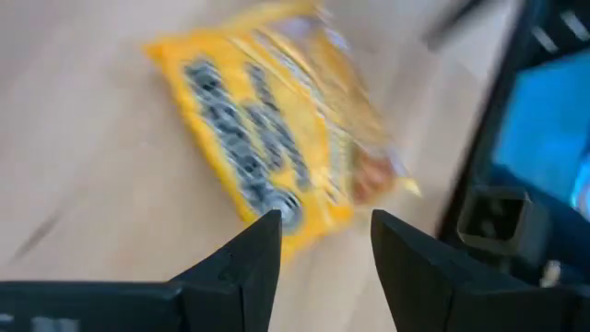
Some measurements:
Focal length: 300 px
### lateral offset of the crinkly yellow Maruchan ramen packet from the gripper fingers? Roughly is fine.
About 20 mm left.

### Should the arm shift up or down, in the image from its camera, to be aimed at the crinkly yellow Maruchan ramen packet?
I'd say up.

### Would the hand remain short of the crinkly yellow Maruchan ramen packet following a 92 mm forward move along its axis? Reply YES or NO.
NO

